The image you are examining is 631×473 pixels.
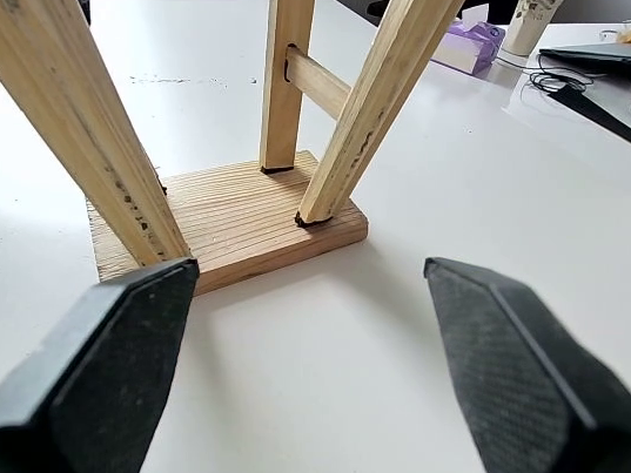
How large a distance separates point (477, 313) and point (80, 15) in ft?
0.563

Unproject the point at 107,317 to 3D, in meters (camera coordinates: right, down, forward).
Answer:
(-0.037, 0.014, 0.064)

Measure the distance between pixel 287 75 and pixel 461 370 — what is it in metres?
0.275

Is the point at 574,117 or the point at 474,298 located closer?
the point at 474,298

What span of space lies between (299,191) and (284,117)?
0.067m

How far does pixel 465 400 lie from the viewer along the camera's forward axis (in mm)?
78

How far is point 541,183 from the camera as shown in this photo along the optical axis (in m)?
0.445

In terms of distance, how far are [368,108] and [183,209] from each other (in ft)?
0.595

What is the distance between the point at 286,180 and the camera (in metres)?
0.354

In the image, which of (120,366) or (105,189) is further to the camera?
(105,189)

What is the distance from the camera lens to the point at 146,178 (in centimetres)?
20.7

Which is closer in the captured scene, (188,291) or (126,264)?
(188,291)

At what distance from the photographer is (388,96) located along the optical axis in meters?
0.215

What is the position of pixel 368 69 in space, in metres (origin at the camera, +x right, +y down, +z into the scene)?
(0.030, -0.096, 0.207)

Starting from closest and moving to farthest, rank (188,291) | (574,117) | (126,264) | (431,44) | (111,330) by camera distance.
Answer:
(111,330) → (188,291) → (431,44) → (126,264) → (574,117)

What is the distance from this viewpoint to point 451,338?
8.6 cm

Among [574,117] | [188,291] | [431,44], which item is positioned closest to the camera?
[188,291]

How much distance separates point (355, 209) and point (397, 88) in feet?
0.437

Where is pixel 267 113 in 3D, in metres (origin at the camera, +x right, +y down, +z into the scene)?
(-0.042, -0.108, 0.319)

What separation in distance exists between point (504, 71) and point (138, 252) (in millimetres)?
741

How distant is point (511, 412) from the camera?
0.061 meters

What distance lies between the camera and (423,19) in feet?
0.598

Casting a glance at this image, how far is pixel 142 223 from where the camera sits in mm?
223
